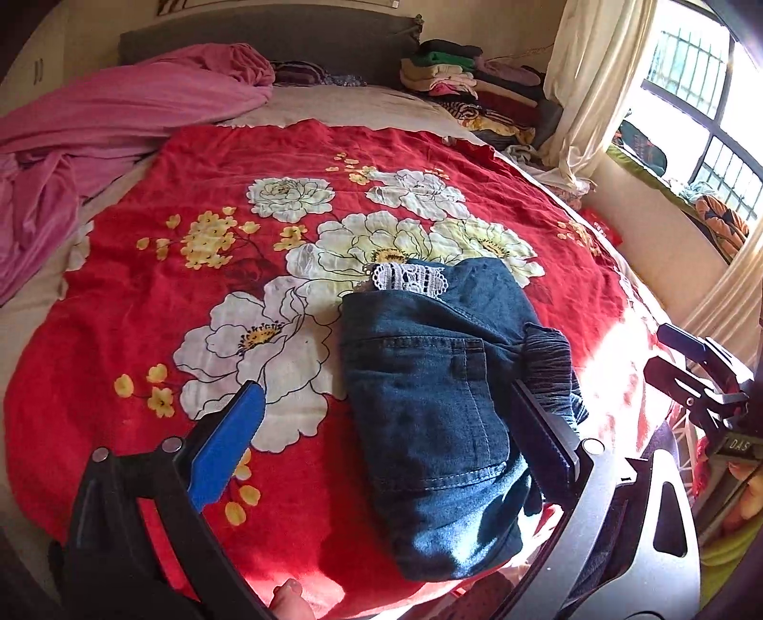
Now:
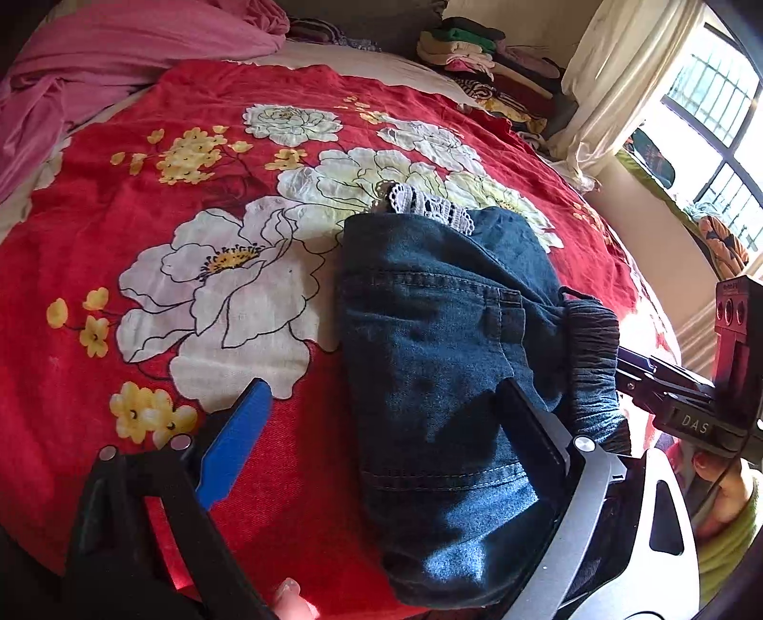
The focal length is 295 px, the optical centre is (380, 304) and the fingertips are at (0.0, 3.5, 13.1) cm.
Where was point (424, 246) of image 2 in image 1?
[403, 314]
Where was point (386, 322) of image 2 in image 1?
[377, 376]
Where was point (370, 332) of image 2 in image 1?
[366, 385]
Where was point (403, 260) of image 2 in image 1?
[387, 328]
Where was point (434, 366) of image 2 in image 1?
[411, 405]
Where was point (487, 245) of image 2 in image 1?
[462, 297]
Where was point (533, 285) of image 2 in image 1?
[501, 327]
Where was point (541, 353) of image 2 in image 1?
[502, 385]
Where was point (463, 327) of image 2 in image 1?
[435, 374]
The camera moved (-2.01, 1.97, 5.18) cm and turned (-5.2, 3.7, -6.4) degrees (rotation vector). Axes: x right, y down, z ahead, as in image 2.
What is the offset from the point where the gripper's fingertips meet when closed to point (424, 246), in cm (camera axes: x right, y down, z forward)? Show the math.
Match in image 1: (403, 314)
Lens distortion: small
With the camera's turn undone = (403, 314) rotated by (5.2, -3.7, 6.4) degrees = (384, 289)
Parallax in y = 289 - 246 = 43 px
Pixels from centre = 289 - 304 = -15 px
Depth = (focal length × move down - pixels from centre × move ahead) / parallax = (295 × 1.97 - (-15) × 5.18) / 43 = (581.15 - (-77.7)) / 43 = 658.85 / 43 = 15.3 cm
Right of the camera = (x - centre x) × depth / focal length = (424 - 380) × 15.3 / 295 = 2.3 cm
Down from the camera = (y - centre y) × depth / focal length = (246 - 304) × 15.3 / 295 = -3.0 cm
From the fingertips = (right, down, depth) - fingertips = (2.3, -3.0, 15.3) - (0.0, 3.5, 13.1) = (2.3, -6.5, 2.2) cm
Between the fingers? no
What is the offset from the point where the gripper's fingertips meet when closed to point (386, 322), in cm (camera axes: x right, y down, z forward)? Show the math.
Match in image 1: (377, 376)
Lens distortion: small
With the camera's turn undone = (377, 376) rotated by (5.2, -3.7, 6.4) degrees = (352, 347)
Parallax in x = 352 - 386 = -34 px
Pixels from centre = 352 - 380 = -28 px
Depth = (focal length × move right - pixels from centre × move ahead) / parallax = (295 × (-2.01) - (-28) × 5.18) / (-34) = (-592.95 - (-145.04)) / (-34) = -447.91 / (-34) = 13.2 cm
Right of the camera = (x - centre x) × depth / focal length = (386 - 380) × 13.2 / 295 = 0.3 cm
Down from the camera = (y - centre y) × depth / focal length = (322 - 304) × 13.2 / 295 = 0.8 cm
From the fingertips = (right, down, depth) - fingertips = (0.3, 0.8, 13.2) - (0.0, 3.5, 13.1) = (0.3, -2.7, 0.1) cm
Between the fingers? no
